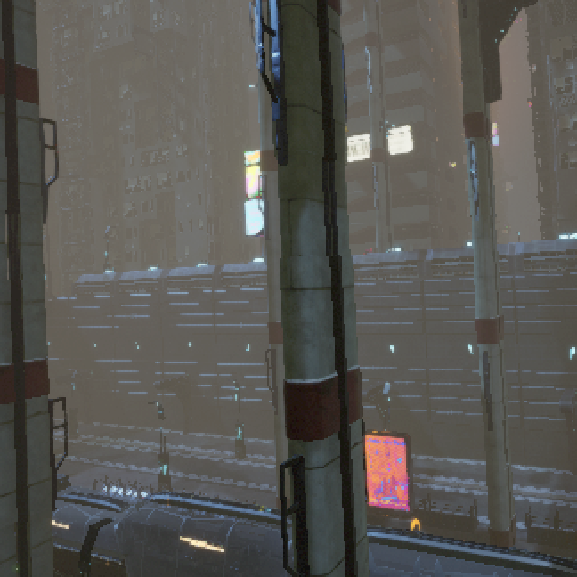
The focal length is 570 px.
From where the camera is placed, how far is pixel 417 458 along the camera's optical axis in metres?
38.6

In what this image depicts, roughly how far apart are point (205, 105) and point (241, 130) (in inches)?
287

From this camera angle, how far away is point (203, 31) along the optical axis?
67.4 metres

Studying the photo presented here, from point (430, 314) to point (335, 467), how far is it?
28.4m

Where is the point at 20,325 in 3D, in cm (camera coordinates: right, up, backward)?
(-783, -102, -1721)

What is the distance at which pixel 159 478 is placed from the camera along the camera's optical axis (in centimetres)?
3478

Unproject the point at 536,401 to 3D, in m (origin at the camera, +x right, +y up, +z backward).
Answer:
(15.58, -7.00, -35.30)

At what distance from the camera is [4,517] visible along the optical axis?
16834 mm

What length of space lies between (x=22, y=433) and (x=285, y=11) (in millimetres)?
13799

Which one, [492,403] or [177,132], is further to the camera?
[177,132]

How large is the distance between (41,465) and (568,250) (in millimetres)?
30648

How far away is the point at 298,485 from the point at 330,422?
1298 millimetres

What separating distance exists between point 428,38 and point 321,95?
47999mm

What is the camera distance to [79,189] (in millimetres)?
75230

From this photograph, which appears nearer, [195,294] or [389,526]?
[389,526]

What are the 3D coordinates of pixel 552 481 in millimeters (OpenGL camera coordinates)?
(15322, -11089, -32785)

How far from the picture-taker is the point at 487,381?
24.2 metres

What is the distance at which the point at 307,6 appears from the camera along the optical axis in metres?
11.3

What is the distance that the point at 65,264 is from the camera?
75225 millimetres

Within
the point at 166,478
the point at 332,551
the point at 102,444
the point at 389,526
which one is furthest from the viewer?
the point at 102,444

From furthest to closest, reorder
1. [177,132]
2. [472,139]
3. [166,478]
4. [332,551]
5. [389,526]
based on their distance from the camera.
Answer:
[177,132], [166,478], [389,526], [472,139], [332,551]

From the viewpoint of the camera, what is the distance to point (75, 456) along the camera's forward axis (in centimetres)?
4443

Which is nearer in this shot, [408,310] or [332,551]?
[332,551]
